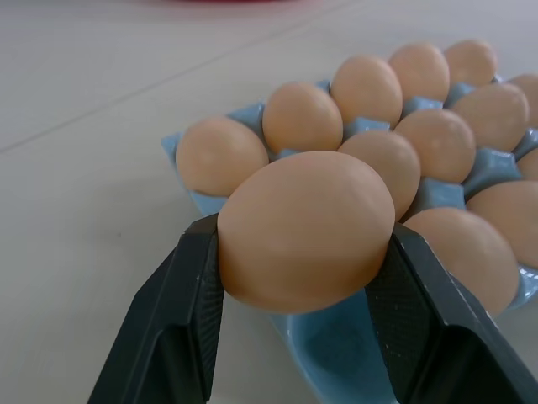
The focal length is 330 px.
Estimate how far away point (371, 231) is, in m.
0.077
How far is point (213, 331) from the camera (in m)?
0.073
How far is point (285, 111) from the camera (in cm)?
14.8
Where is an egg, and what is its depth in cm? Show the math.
Pixel: (305, 227)
Edge pixels: (218, 236), (392, 228)
Span in pixels = √((392 - 218)² + (236 - 228)²) = 174 px
Physical span ≈ 4.2 cm
Depth = focal length × physical span / span in pixels = 330 × 4.2 / 174 = 8.0 cm
